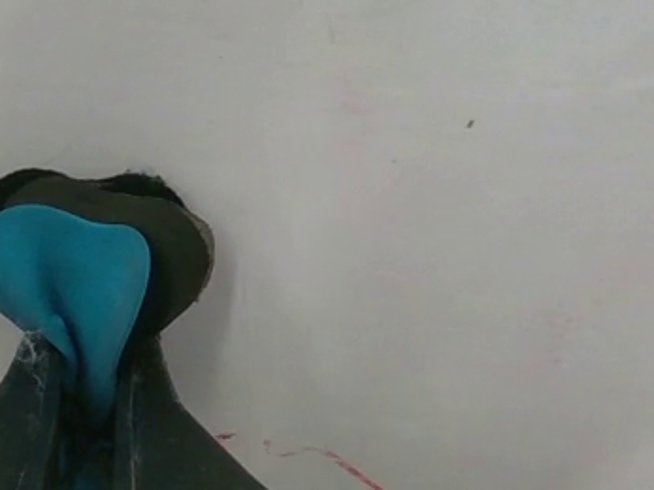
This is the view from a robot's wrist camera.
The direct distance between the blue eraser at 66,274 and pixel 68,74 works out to 1.2 inches.
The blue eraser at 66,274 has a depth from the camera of 4.6 inches.
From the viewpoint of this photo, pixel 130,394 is 4.2 inches away.
